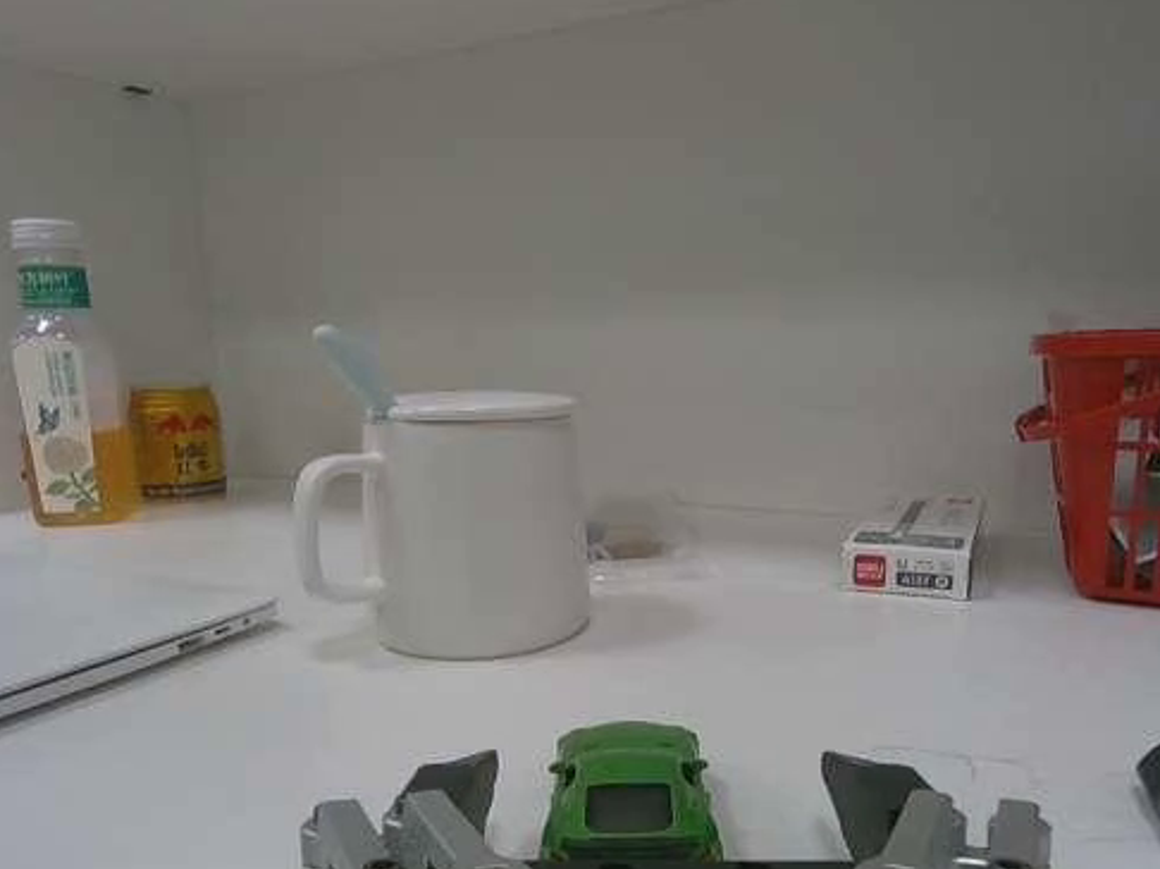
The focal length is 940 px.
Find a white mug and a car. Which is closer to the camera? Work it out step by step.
White mug: at (459, 524), depth ≈ 34.3 cm
Car: at (631, 791), depth ≈ 20.5 cm
Depths: 20.5 < 34.3
Closer: car
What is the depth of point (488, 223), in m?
0.69
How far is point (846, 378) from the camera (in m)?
0.60
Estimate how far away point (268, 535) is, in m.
0.59
